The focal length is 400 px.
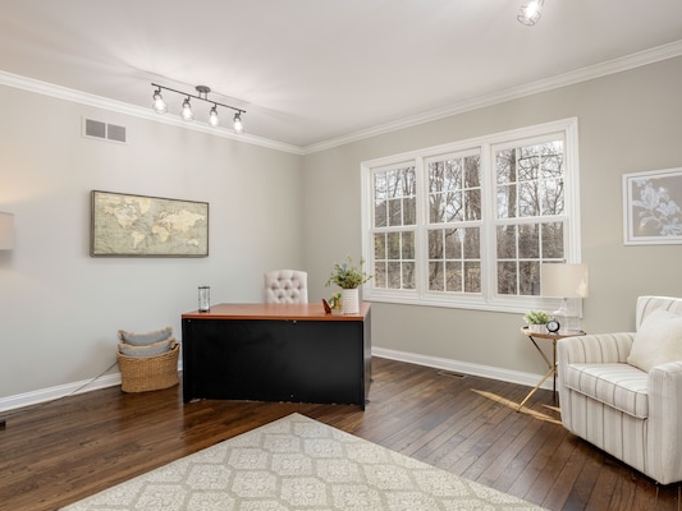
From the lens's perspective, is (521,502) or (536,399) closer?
(521,502)

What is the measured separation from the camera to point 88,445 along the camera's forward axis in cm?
268

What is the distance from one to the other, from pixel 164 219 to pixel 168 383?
5.47 feet

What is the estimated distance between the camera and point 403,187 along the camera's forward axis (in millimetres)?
4708

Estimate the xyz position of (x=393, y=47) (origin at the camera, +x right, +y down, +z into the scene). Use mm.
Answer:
(392, -1543, 2945)

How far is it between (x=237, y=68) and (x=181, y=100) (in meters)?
0.94

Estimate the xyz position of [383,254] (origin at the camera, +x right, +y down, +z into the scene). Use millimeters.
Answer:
(524, -9, 4895)

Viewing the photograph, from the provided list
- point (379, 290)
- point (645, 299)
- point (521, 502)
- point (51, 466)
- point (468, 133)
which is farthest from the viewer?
point (379, 290)

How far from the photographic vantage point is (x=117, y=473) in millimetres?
2316

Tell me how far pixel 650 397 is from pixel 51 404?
171 inches

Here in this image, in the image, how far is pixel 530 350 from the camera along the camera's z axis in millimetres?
3639

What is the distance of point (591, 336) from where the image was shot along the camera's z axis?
8.80 ft

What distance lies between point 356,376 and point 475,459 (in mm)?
1085

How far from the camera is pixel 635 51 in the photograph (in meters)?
3.01

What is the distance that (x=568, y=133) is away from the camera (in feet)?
11.3

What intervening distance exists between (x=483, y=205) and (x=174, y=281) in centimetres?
335

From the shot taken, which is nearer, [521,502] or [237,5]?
[521,502]

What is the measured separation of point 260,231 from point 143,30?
276 centimetres

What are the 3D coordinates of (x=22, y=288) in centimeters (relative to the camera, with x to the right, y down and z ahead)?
(-265, 27, 339)

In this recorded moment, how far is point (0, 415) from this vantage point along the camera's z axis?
3.21m

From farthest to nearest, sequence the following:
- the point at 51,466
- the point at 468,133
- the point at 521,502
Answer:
the point at 468,133 → the point at 51,466 → the point at 521,502

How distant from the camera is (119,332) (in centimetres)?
385

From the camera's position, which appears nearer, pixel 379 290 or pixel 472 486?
pixel 472 486
